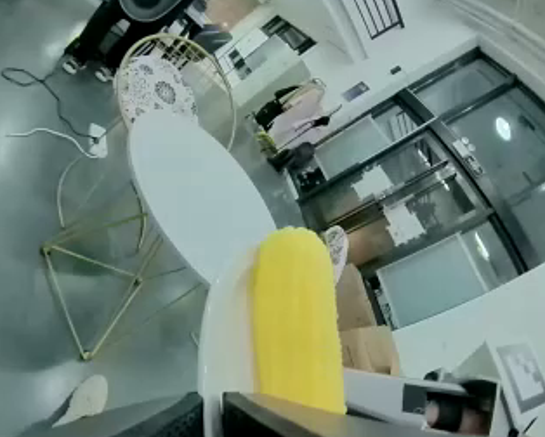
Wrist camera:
> Is the corn near <292, 323> farther from the camera than the spot at <306, 35>? (yes/no)
(Use 'unknown' if it's out of view.)
no
> Distance of the spot at <413, 141> from the lens in meters?
4.29
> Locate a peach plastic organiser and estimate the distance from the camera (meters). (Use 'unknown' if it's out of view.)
unknown
> how far away is the spot at <391, 153> from the camera in this shot
[meters]
4.40
